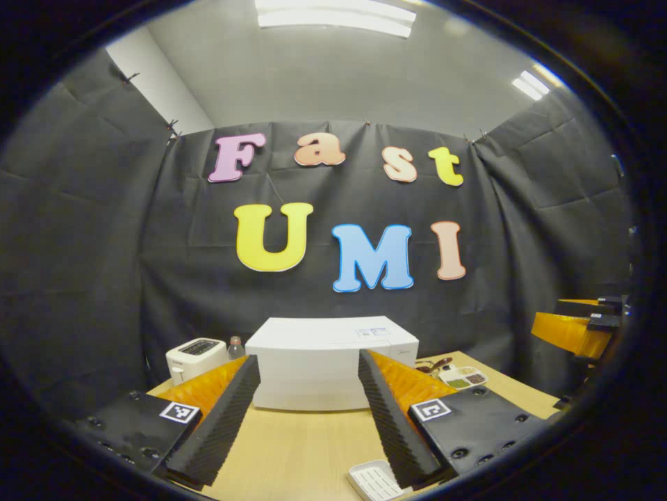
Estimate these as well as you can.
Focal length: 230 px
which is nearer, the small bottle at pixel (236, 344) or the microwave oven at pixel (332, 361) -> The microwave oven, I think.
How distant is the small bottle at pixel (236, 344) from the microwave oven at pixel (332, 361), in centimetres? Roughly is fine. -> roughly 34 centimetres
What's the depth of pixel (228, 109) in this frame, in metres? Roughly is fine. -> Around 2.16 metres.
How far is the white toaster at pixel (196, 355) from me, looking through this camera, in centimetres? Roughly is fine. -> It's about 52 centimetres away.
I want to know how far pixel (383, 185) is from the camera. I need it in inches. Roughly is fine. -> 43 inches.
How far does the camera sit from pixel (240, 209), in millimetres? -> It's roughly 966 millimetres from the lens.
